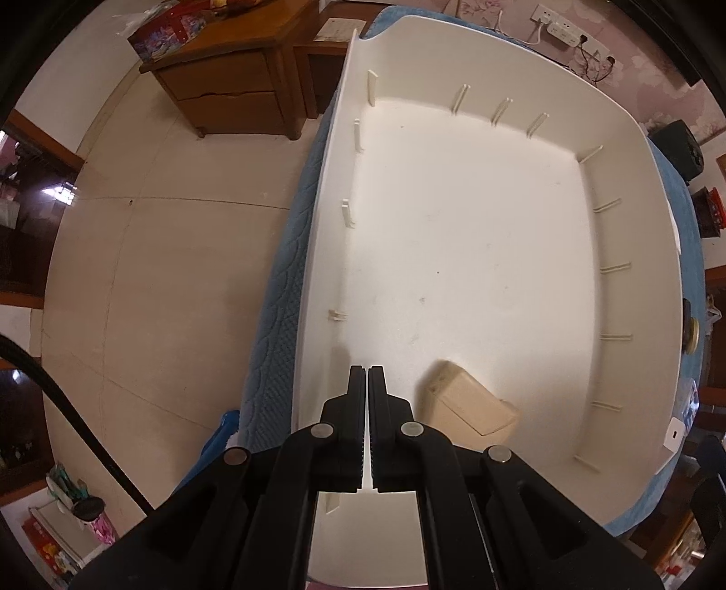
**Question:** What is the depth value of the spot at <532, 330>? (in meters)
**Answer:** 0.18

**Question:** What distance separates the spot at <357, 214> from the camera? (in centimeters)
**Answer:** 18

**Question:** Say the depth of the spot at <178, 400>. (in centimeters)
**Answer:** 77

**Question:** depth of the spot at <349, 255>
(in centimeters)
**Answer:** 18

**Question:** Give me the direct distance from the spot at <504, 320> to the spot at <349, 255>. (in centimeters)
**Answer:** 12

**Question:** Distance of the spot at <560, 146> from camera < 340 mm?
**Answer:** Yes.

